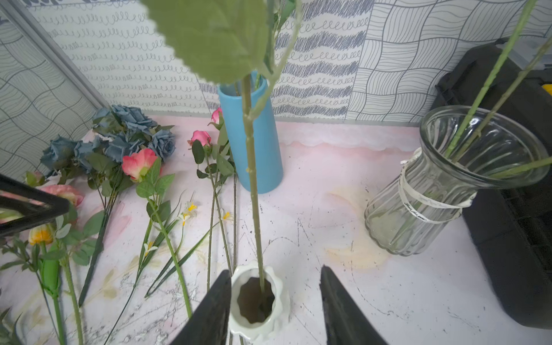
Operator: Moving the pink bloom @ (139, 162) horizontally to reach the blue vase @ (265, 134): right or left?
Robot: right
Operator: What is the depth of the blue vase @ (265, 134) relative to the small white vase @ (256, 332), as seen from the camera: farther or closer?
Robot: farther
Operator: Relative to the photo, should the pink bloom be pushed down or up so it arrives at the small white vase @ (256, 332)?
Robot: down
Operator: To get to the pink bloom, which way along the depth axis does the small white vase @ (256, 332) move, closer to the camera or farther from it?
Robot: farther
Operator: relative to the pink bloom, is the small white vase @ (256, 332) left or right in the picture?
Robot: right
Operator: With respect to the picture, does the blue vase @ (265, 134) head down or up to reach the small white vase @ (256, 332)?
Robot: down
